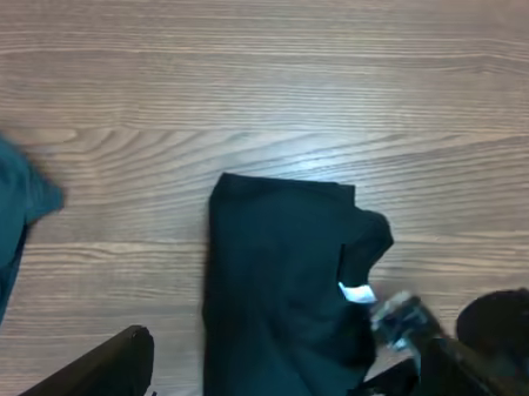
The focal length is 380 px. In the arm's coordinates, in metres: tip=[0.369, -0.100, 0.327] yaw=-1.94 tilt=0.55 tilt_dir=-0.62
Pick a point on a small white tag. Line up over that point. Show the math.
Small white tag: pixel (356, 293)
Where the gripper would land: (245, 265)
Offset right in the picture ~ 0.120 m
Offset up in the picture ~ -0.030 m
Picture right, in the arm's axes = (cos(yaw), sin(yaw)) = (cos(-1.94), sin(-1.94)) = (-0.361, -0.933)
Picture up, in the arm's axes = (-sin(yaw), cos(yaw)) = (0.933, -0.361)
Move = offset right * picture right + offset up * picture up = 0.120 * (-0.361, -0.933) + (-0.030) * (0.933, -0.361) = (-0.071, -0.101) m
Target = tip + move = (0.369, -0.100) + (-0.071, -0.101) = (0.298, -0.201) m
Length of the move = sqrt((-0.071)**2 + (-0.101)**2) = 0.123 m
Already lined up (within 0.02 m)? 0.123 >= 0.02, so no
